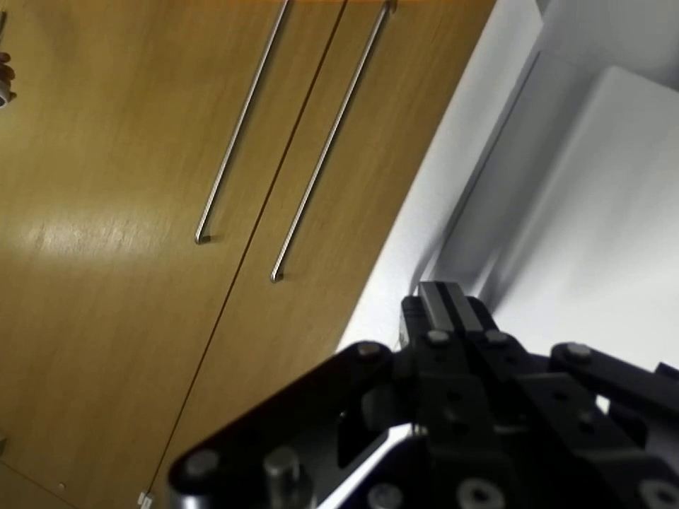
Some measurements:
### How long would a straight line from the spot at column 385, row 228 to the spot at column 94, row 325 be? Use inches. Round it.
Somewhere around 32 inches.

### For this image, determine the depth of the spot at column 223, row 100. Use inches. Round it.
44 inches, roughly.

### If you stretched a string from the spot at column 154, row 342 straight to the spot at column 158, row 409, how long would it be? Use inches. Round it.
Just about 7 inches.

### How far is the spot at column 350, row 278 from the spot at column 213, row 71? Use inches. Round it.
Just about 23 inches.

